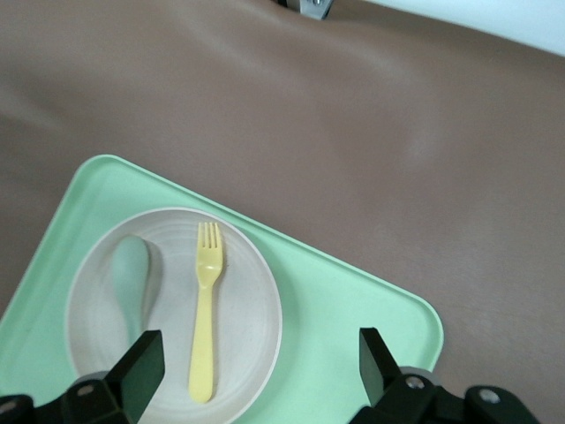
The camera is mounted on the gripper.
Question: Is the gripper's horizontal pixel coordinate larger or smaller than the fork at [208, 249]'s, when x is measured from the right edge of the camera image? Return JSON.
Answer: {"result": "smaller"}

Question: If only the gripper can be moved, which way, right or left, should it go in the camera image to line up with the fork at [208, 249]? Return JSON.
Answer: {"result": "left"}

